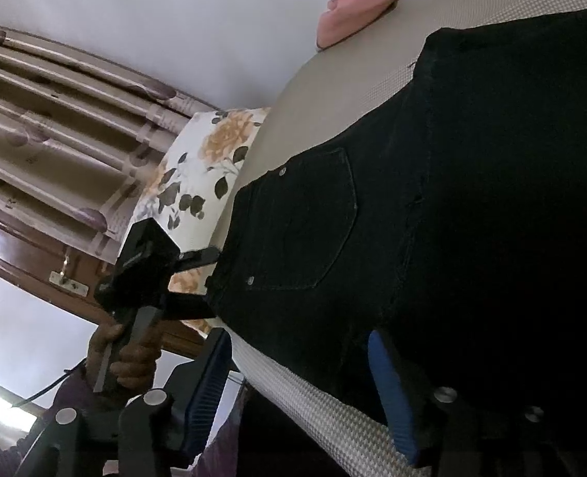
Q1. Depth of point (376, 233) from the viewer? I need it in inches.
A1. The camera is 6.8 in from point (376, 233).

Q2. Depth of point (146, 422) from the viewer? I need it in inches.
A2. The camera is 2.5 in from point (146, 422).

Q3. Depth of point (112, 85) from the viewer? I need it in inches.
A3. The camera is 38.8 in from point (112, 85).

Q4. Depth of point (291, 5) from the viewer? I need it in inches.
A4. The camera is 24.2 in from point (291, 5).

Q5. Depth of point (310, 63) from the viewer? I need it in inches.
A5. The camera is 25.0 in from point (310, 63).

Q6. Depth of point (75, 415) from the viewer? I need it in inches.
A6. The camera is 2.4 in from point (75, 415).

